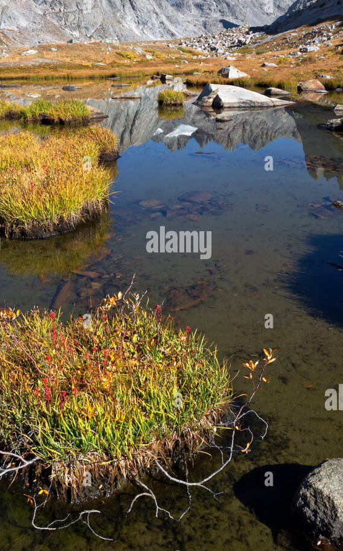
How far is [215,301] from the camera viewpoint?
9077 millimetres

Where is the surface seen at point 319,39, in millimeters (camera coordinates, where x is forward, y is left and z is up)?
(78465, -27539, 43759)

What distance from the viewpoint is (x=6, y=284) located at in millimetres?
10377

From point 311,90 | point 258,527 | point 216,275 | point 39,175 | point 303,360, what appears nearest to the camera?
point 258,527

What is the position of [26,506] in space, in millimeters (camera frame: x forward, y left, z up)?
(4999, 1670, -2665)

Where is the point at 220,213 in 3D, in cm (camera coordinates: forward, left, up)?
(1461, -170, 211)

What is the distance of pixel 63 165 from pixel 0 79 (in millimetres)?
59004

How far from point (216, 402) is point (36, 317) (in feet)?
10.4

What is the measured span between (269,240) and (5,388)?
28.4 ft

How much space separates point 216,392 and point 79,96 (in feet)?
152

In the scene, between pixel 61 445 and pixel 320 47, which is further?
pixel 320 47

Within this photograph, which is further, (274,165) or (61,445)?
(274,165)

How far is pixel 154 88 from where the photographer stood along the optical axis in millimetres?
55267

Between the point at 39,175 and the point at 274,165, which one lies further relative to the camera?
the point at 274,165

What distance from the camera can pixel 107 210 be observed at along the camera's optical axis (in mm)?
15128

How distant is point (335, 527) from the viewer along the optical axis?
4.13m

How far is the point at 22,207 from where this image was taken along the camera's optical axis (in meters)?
12.5

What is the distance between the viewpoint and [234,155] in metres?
23.4

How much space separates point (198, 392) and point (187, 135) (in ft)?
83.6

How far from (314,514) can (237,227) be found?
9.78m

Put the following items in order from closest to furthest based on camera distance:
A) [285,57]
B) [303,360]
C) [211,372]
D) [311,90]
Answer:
[211,372] → [303,360] → [311,90] → [285,57]

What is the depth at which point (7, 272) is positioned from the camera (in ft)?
36.4

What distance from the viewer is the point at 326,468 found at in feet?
14.6
